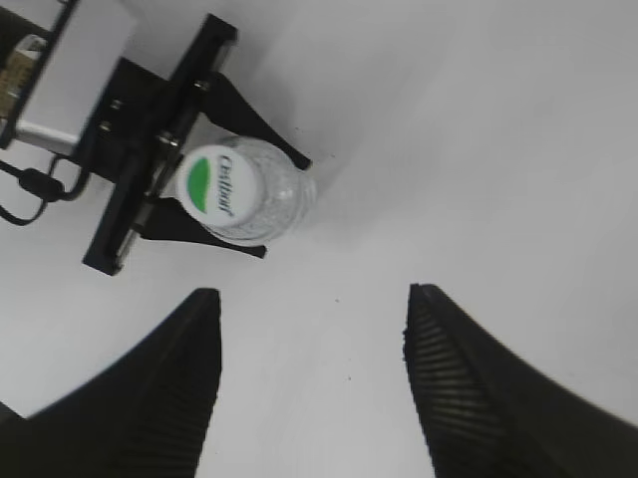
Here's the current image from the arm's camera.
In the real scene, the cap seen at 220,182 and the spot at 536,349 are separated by 27.6 cm, point to point.
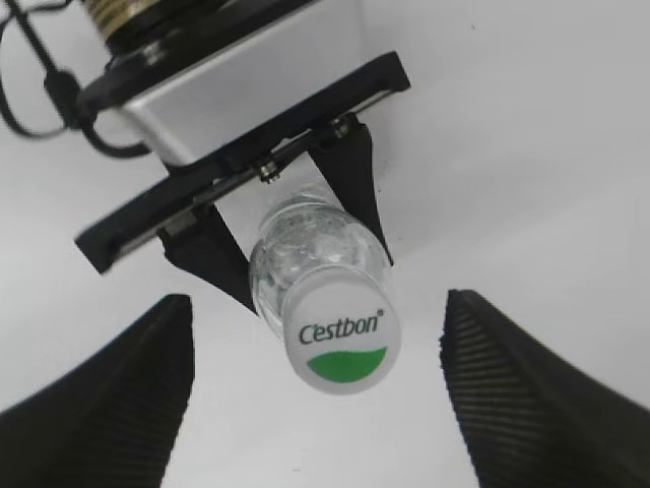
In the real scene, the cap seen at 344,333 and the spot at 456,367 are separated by 3.2 cm, point to point.
